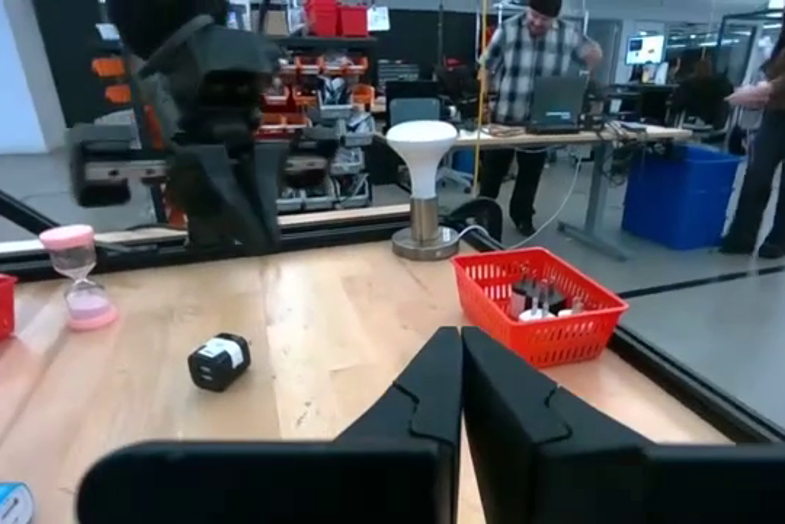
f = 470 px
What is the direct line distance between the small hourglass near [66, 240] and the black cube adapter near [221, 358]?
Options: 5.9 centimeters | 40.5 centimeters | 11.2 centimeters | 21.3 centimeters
21.3 centimeters
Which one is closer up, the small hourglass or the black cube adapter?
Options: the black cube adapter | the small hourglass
the black cube adapter
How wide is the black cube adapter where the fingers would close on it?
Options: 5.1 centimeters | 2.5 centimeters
5.1 centimeters
